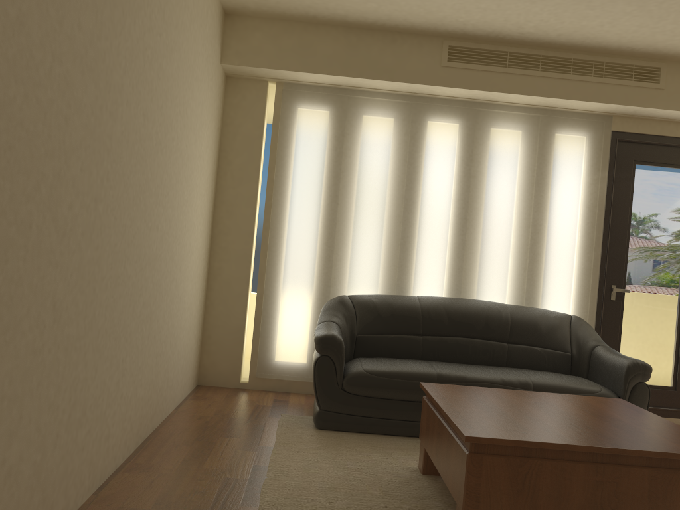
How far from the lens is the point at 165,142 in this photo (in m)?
3.27

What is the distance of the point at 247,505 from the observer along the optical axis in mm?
2646

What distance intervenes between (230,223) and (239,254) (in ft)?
0.88

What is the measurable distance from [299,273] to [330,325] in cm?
76

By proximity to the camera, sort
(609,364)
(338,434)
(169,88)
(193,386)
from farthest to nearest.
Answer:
(193,386), (609,364), (338,434), (169,88)

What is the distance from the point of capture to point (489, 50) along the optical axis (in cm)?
475

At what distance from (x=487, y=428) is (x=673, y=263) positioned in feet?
11.6

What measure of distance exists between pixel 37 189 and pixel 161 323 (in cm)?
181

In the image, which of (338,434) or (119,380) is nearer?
(119,380)

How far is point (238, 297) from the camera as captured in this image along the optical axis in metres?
4.93

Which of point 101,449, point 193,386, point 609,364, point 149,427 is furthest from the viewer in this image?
point 193,386

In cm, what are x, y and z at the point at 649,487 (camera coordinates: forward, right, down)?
(240, 126, 95)

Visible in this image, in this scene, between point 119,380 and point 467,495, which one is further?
point 119,380

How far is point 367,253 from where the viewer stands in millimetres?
4960

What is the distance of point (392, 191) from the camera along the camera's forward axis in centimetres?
497

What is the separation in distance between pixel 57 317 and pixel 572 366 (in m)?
3.80

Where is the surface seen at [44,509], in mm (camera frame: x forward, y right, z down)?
(2130, -1070, 919)

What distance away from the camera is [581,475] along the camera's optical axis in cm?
238

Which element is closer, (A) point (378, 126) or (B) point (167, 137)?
(B) point (167, 137)

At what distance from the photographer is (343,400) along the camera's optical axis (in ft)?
12.8

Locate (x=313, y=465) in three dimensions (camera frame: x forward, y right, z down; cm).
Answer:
(324, -14, 115)

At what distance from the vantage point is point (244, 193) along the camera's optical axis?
4.94 metres

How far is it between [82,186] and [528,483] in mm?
2098
